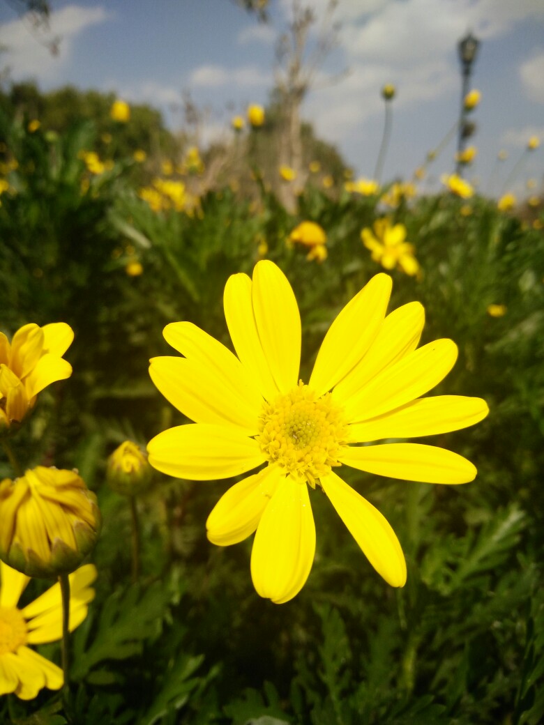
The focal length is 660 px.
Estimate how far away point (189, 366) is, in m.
0.10
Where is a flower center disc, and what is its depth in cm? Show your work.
Location: (303, 433)
Edges: (280, 395), (326, 474)
Size in the image = √((326 - 280)² + (474 - 395)²) = 91 px
Physical size ≈ 1.5 cm
Depth = focal length · physical size / size in the image = 660 · 1.5 / 91 = 10.9 cm
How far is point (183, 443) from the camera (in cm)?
9.1
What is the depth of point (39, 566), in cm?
8.4
